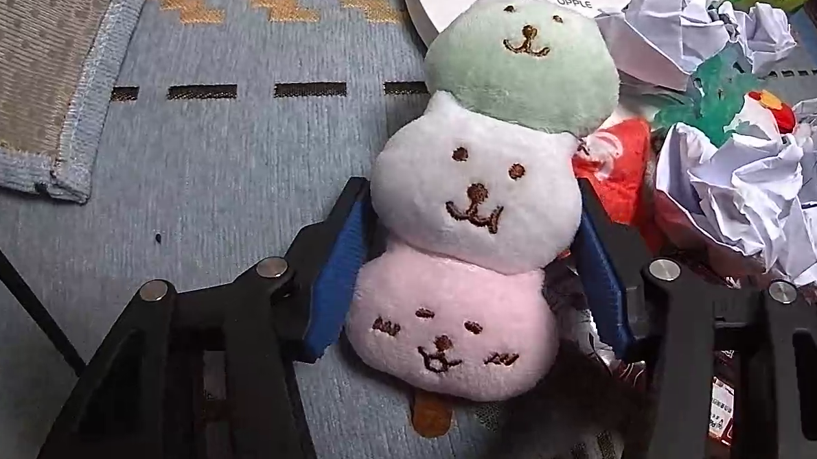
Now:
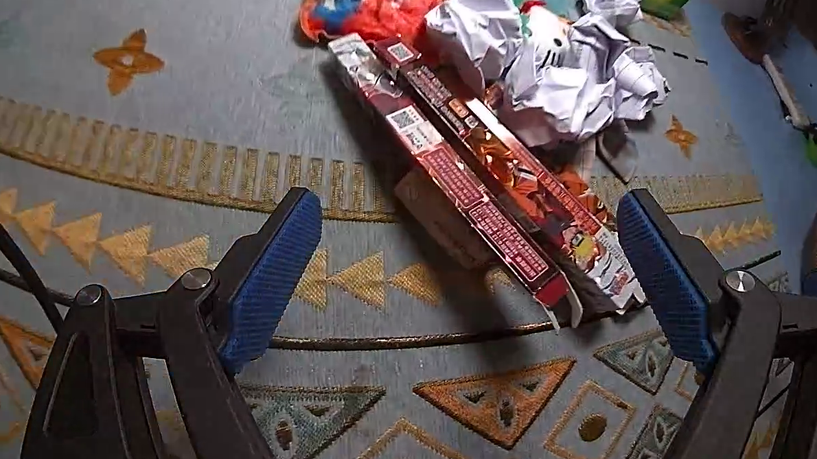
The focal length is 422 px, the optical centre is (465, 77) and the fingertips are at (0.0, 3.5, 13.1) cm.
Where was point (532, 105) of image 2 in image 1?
[805, 282]
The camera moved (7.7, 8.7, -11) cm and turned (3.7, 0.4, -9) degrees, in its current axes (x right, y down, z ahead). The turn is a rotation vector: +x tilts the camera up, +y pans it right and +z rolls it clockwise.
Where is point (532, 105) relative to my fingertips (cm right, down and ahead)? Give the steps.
In image 1: (805, 282)
Lens distortion: too large to triangulate
Estimated depth ≈ 20.9 cm
Right of the camera = (x - centre x) × depth / focal length = (532 - 465) × 20.9 / 422 = 3.3 cm
Down from the camera = (y - centre y) × depth / focal length = (105 - 77) × 20.9 / 422 = 1.4 cm
From the fingertips = (right, down, depth) - fingertips = (3.3, 1.4, 20.9) - (0.0, 3.5, 13.1) = (3.3, -2.1, 7.8) cm
Would closing now pinch that exact spot? no
